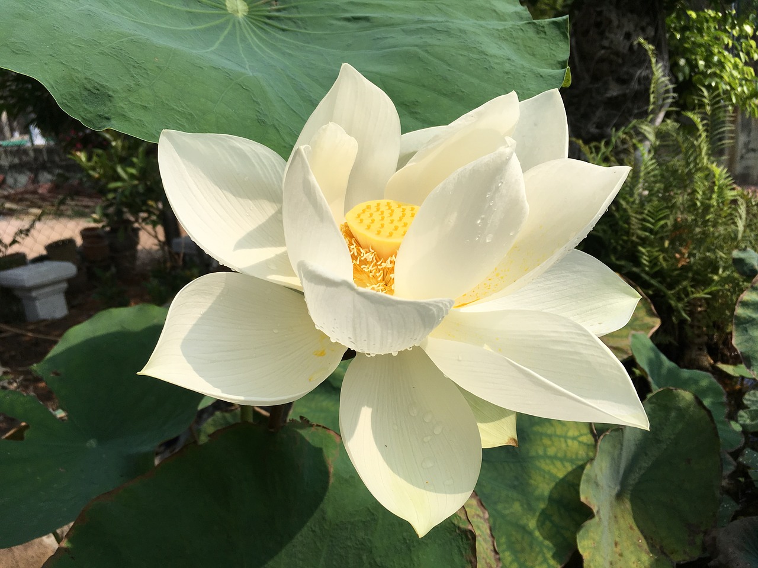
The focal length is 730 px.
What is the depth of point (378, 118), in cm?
35.1
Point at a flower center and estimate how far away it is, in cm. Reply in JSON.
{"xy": [376, 241], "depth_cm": 35.3}
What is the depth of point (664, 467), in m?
0.509
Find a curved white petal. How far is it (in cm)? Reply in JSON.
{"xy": [536, 365], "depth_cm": 31.6}
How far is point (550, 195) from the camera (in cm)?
33.5
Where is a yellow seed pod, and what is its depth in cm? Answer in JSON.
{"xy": [381, 224], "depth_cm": 35.8}
